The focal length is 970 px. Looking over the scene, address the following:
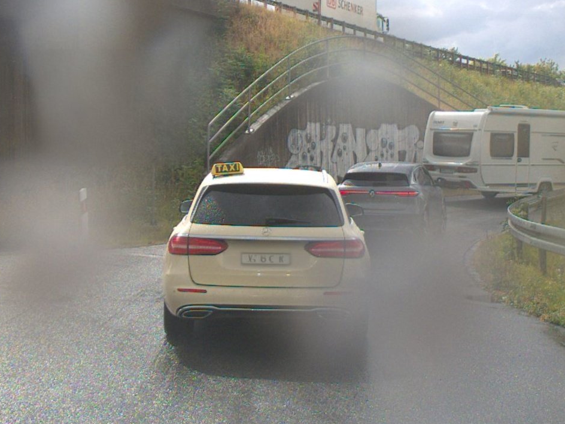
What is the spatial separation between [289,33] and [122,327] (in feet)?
83.2

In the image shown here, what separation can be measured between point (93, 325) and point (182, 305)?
1945 mm

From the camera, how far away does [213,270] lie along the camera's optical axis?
7.83 m

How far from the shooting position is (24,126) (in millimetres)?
28047

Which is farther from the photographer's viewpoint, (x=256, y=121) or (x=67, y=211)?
(x=256, y=121)

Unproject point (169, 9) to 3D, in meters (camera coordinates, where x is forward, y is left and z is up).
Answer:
(31.25, 3.69, 6.26)

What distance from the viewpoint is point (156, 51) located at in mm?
30645

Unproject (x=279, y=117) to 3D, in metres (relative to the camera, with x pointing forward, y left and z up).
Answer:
(27.93, 0.09, 2.62)

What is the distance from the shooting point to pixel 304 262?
7.80 metres

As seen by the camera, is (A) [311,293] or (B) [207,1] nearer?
(A) [311,293]

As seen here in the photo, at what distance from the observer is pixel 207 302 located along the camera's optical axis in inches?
306

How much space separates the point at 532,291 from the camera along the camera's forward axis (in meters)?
11.4

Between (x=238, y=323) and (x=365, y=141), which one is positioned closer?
(x=238, y=323)

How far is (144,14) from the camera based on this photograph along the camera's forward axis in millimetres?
29973

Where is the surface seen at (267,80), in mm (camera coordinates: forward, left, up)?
(29704, 448, 3868)

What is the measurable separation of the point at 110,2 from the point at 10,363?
72.7ft

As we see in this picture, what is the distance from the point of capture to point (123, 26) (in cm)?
2899

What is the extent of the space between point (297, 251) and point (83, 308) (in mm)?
3555

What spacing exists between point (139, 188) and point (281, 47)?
348 inches

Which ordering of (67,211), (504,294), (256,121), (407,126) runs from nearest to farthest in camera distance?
(504,294) → (67,211) → (256,121) → (407,126)

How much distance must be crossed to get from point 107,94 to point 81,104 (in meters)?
0.63

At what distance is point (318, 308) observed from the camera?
25.4 feet

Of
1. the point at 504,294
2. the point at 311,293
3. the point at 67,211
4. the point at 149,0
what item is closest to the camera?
the point at 311,293
